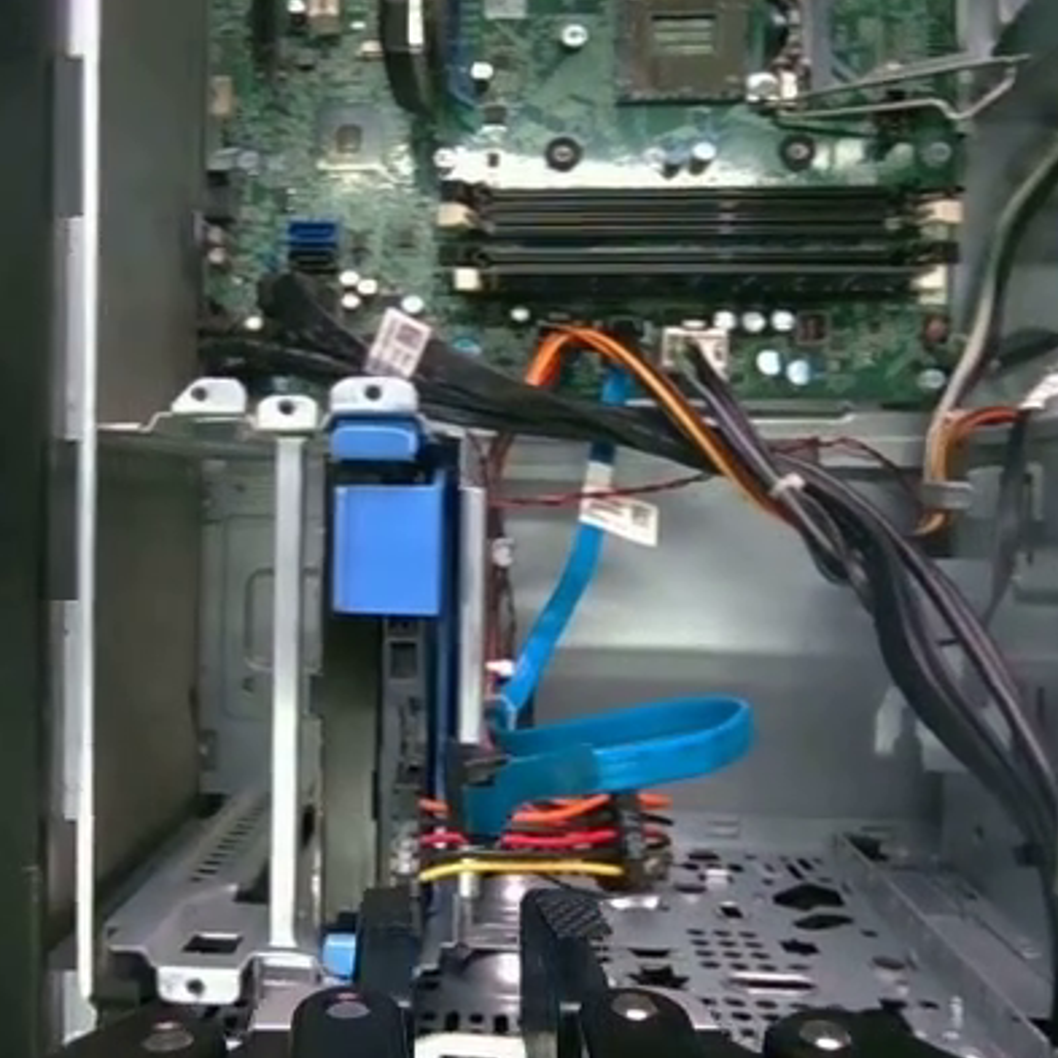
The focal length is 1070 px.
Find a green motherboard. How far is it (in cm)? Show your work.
Position in the image: (604, 135)
Opposite edges: (210, 125), (958, 140)
Apparent size = sqrt((958 - 210)^2 + (140 - 125)^2) = 748 px
Actual size: about 24.5 cm
Distance = focal length * actual size / apparent size = 1070 * 24.5 / 748 = 35.0 cm
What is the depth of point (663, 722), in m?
0.241
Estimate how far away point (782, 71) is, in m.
0.341
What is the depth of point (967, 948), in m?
0.264
